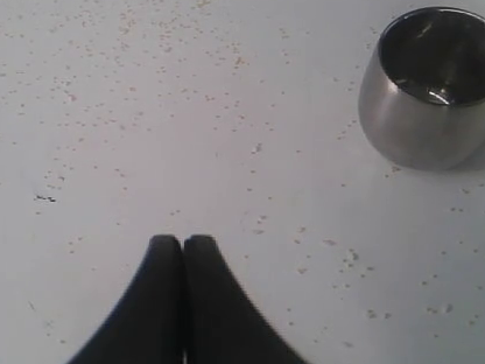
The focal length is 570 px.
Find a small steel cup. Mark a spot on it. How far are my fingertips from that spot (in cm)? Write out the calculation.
Where the fingertips would meet: at (181, 277), depth ≈ 12.0 cm
Small steel cup: at (440, 71), depth ≈ 34.0 cm
Ahead = object depth − fingertip depth = 34.0 − 12.0 = 22.0 cm
Right of the fingertips ≈ 15.5 cm
Down from the fingertips ≈ -6.3 cm
Distance = √(ahead² + right² + down²) = √(22.0² + 15.5² + (-6.3)²) = 27.6 cm
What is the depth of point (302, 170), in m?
0.358
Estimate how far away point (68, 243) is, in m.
0.353
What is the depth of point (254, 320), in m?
0.084
